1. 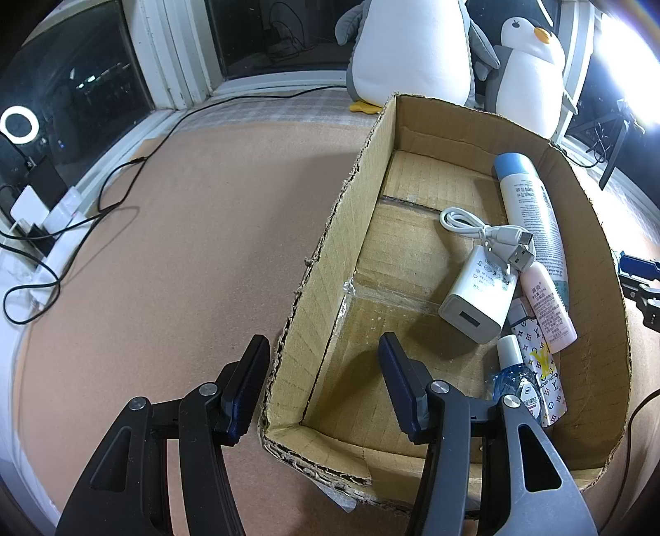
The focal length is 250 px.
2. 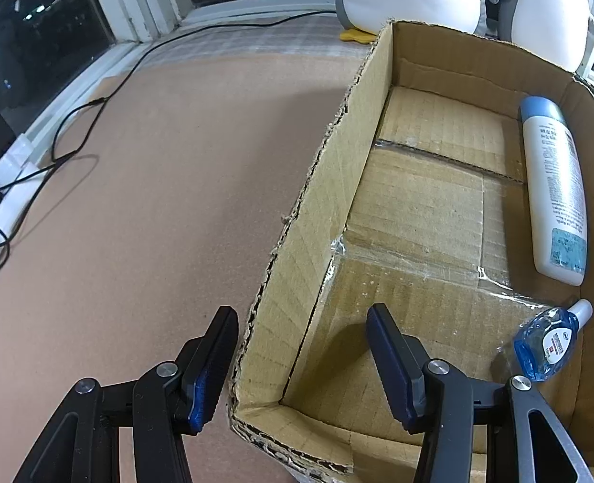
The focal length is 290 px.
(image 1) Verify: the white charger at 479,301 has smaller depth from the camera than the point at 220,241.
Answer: Yes.
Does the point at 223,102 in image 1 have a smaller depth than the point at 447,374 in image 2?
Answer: No.
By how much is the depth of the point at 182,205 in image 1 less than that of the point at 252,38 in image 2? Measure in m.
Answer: 0.10m.
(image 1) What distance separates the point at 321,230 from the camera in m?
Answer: 0.18m.
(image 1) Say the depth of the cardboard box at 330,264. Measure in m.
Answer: 0.10m.
